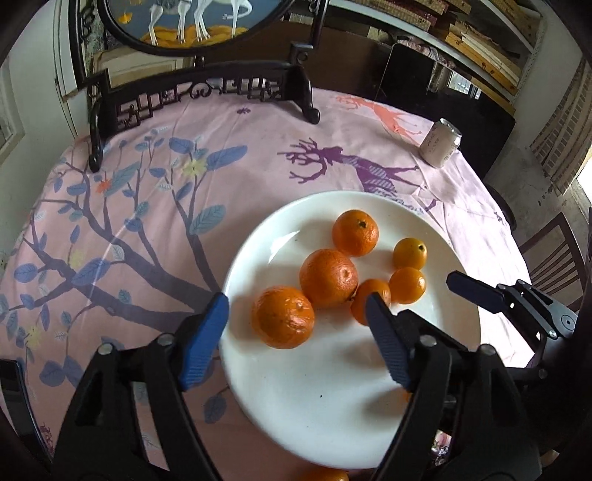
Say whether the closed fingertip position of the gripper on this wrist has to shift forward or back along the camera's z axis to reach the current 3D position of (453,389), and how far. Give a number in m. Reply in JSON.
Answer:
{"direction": "back", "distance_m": 0.065}

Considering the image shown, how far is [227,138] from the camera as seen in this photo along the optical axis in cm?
29.4

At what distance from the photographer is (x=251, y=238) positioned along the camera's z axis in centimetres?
17.4

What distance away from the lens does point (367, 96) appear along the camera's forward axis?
0.91m

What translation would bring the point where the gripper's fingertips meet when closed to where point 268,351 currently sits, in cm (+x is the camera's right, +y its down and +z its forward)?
(-2.1, 5.3, 2.4)

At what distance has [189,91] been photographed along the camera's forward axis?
286mm

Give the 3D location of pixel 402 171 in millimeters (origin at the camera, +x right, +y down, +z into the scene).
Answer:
(172, -104, 332)

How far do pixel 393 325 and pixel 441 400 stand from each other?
4.2 cm

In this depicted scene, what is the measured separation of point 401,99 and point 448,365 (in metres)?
2.69

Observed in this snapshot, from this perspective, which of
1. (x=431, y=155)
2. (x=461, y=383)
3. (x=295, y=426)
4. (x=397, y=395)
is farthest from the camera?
(x=431, y=155)

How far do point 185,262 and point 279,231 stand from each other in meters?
0.09

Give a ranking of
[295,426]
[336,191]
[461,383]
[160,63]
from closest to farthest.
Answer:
[461,383], [295,426], [336,191], [160,63]

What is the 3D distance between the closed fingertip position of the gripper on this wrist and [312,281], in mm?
34

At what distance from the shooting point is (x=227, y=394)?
136 millimetres

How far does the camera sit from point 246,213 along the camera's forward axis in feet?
0.75

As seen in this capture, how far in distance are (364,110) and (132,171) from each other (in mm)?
481

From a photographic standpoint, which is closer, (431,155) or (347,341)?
(347,341)

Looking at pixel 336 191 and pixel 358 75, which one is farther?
pixel 358 75

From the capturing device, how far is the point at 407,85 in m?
1.84

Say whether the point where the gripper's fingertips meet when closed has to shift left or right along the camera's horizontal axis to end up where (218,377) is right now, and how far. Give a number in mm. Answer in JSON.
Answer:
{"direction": "left", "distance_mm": 59}

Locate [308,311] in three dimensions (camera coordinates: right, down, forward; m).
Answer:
(0.008, 0.053, 0.150)

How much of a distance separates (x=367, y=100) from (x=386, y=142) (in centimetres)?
21.0

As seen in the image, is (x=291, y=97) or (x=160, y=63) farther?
(x=160, y=63)

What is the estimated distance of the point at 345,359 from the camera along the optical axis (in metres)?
0.16

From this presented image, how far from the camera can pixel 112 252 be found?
0.581 ft

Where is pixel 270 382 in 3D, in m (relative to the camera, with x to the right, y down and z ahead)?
(-0.019, 0.107, 0.140)

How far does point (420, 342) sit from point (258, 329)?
0.10 m
